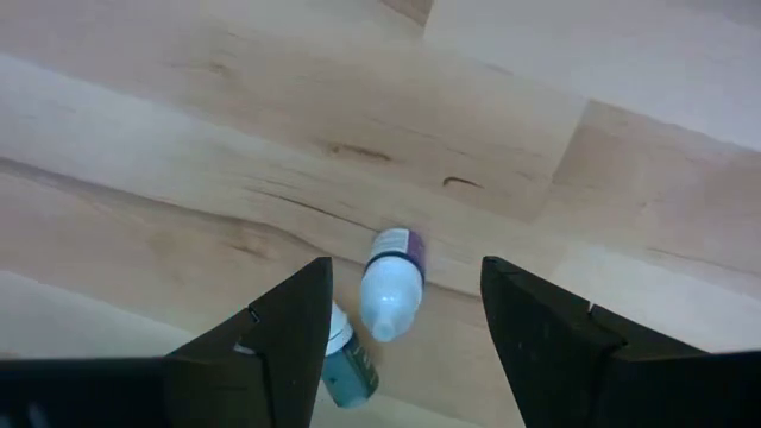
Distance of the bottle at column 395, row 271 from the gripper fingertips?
About 0.7 centimetres from the bottle at column 395, row 271.

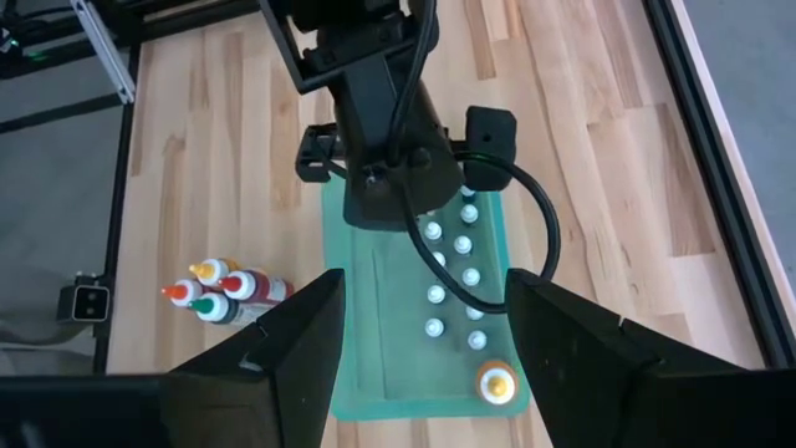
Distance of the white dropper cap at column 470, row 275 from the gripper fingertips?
About 30.2 centimetres from the white dropper cap at column 470, row 275.

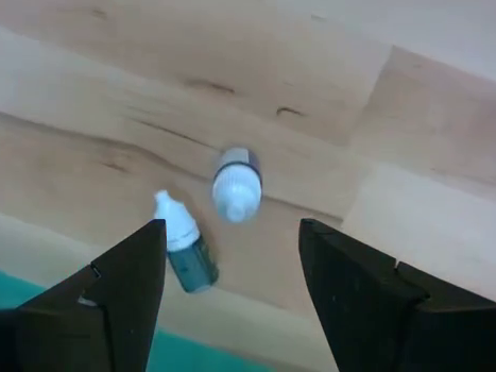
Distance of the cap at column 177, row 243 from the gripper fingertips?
About 4.8 centimetres from the cap at column 177, row 243.

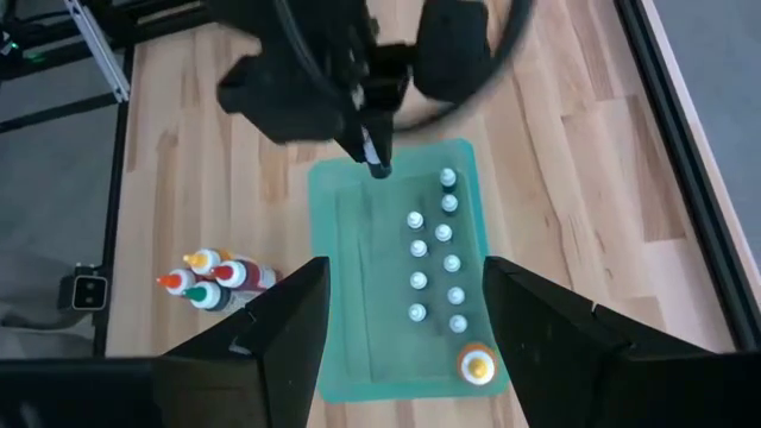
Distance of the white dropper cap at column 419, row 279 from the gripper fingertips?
About 30.7 centimetres from the white dropper cap at column 419, row 279.

